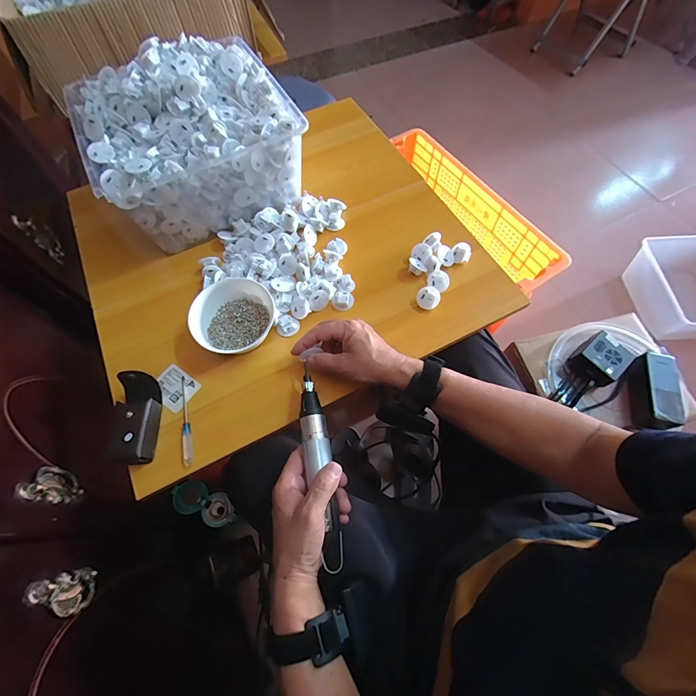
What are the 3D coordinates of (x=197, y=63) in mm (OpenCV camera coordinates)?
(-221, -415, 516)

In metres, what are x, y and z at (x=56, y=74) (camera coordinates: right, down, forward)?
(-0.511, -0.480, 0.620)

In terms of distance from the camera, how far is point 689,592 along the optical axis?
201mm

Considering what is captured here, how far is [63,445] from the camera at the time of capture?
1.495ft

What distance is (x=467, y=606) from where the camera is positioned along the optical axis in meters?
0.34

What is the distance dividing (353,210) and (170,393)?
1.381 ft

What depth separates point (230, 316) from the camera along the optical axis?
1.690 feet

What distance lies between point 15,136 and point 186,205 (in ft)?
1.11

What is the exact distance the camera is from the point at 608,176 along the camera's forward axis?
1.25m

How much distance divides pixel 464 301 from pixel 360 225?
0.22 metres

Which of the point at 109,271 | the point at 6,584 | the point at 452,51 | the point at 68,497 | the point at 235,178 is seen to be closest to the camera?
the point at 6,584

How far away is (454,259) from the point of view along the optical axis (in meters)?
0.56

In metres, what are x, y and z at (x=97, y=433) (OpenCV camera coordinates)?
(-0.377, 0.129, 0.531)

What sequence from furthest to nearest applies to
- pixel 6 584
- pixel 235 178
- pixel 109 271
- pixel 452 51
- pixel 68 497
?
pixel 452 51 > pixel 109 271 > pixel 235 178 > pixel 68 497 > pixel 6 584

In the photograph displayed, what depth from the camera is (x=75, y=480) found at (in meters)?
0.43

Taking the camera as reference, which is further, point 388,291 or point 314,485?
point 388,291

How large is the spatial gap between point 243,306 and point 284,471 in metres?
0.25

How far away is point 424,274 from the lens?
54.9cm

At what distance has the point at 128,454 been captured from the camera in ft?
1.39

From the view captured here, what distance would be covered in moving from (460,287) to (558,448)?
0.27 m

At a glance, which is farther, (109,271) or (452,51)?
(452,51)

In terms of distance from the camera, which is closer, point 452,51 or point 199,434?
point 199,434

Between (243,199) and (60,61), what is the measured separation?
0.43m
